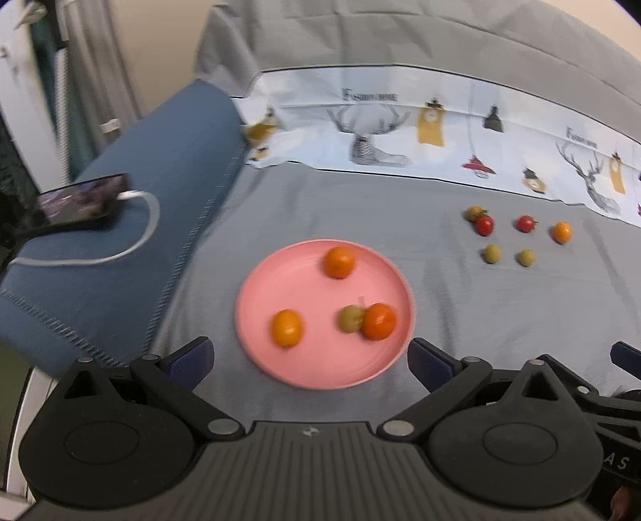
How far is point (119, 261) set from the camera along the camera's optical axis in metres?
0.25

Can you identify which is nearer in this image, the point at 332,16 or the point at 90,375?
the point at 90,375

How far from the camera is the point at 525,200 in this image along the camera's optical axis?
1.517ft

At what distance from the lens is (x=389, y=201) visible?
0.47 meters

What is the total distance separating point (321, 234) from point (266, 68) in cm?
40.0

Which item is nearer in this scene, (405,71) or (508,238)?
(508,238)

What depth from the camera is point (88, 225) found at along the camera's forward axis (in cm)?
23.4

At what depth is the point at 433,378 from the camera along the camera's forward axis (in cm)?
10.7

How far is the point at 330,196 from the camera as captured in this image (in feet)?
1.58

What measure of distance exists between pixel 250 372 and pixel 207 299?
0.353 feet

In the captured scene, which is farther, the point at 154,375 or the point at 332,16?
the point at 332,16

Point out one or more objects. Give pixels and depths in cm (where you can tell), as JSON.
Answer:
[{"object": "pink plate", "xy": [280, 360], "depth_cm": 30.0}, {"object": "blue cushion", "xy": [132, 224], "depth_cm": 26.9}, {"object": "printed white cloth band", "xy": [400, 132]}, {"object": "phone", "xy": [82, 202], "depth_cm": 24.4}]

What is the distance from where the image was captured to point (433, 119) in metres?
0.56

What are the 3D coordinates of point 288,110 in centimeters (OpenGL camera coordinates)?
(-5.4, 34.7, -59.4)

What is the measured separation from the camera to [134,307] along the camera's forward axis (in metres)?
0.27

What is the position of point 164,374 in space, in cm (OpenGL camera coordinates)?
(-4.7, -3.4, -8.2)

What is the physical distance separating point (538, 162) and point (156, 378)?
0.78 meters

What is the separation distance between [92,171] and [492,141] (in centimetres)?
76.6
